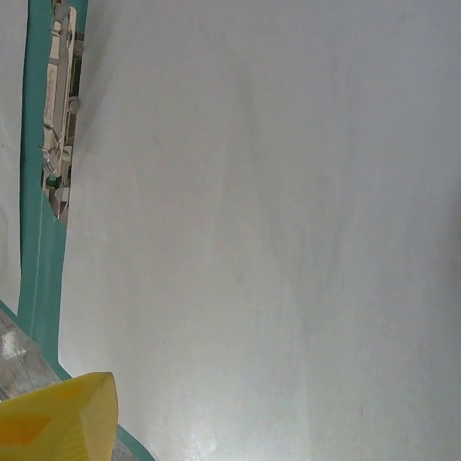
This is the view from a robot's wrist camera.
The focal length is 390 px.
### In this picture, the sheet at column 288, row 200 is left of the gripper or right?
The answer is right.

### Give the along-axis distance from the fingertip plane to the sheet at column 288, row 200.
Close to 2.2 in.

### How big a vertical shift, in the end effector's frame, aims the gripper at the sheet at column 288, row 200?
About 1.1 in up.

